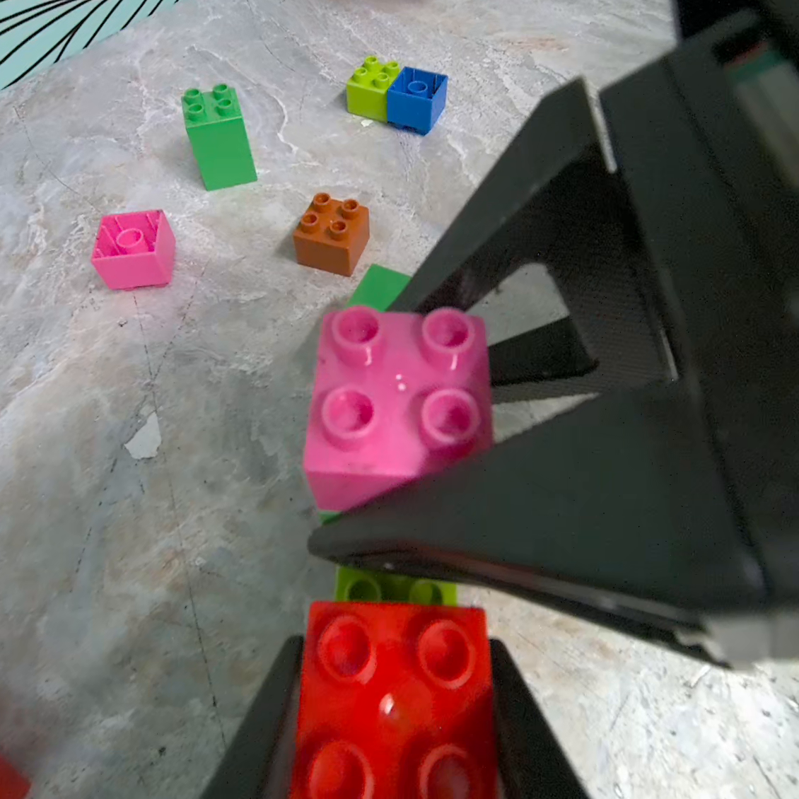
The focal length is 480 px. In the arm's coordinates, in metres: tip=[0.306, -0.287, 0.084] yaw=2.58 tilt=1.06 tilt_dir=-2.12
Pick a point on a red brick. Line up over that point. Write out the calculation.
Red brick: pixel (394, 706)
Going straight down, the gripper lands at: (388, 652)
Gap right in the image ≈ 0.001 m
Gap up in the image ≈ -0.009 m
Image right, in the arm's axes = (cos(yaw), sin(yaw)) = (cos(2.58), sin(2.58)) = (-0.846, 0.533)
Image up, in the arm's axes = (-sin(yaw), cos(yaw)) = (-0.533, -0.846)
Move = gap right × image right + gap up × image up = 0.001 × (-0.846, 0.533) + (-0.009) × (-0.533, -0.846) = (0.004, 0.008) m
Target = tip + move = (0.306, -0.287) + (0.004, 0.008) = (0.310, -0.279) m
Distance to move = √(0.004² + 0.008²) = 0.009 m
Lined up before the move (within 0.02 m)? 0.009 < 0.02, so yes
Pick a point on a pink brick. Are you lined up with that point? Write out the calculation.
Pink brick: pixel (397, 404)
Going straight down, the gripper lands at: (388, 652)
Gap right in the image ≈ 0.002 m
Gap up in the image ≈ 0.031 m
Image right, in the arm's axes = (cos(yaw), sin(yaw)) = (cos(2.58), sin(2.58)) = (-0.846, 0.533)
Image up, in the arm's axes = (-sin(yaw), cos(yaw)) = (-0.533, -0.846)
Move = gap right × image right + gap up × image up = 0.002 × (-0.846, 0.533) + 0.031 × (-0.533, -0.846) = (-0.018, -0.025) m
Target = tip + move = (0.306, -0.287) + (-0.018, -0.025) = (0.288, -0.312) m
Distance to move = √((-0.018)² + (-0.025)²) = 0.031 m
Lined up (within 0.02 m)? 0.031 ≥ 0.02, so no
